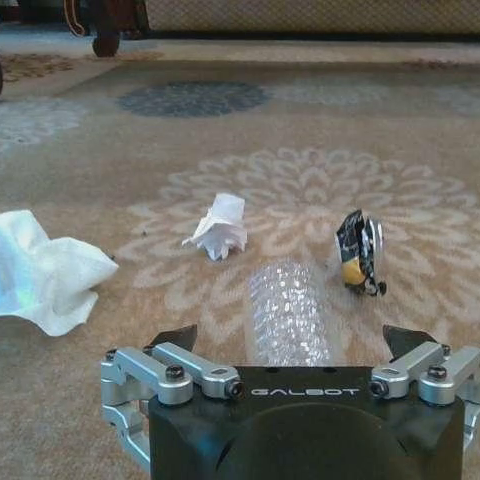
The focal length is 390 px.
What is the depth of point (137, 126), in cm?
76.6
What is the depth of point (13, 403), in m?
0.261
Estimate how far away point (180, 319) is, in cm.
32.8
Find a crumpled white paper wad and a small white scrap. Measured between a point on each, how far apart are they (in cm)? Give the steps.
Crumpled white paper wad: at (22, 271), depth ≈ 30.2 cm
Small white scrap: at (218, 227), depth ≈ 38.3 cm
Gap in the image plane ≈ 14.6 cm
Depth gap = 38.3 − 30.2 = 8.1 cm
Total distance = √(gap in the image plane² + depth gap²) = √(14.6² + 8.1²) = 16.7 cm
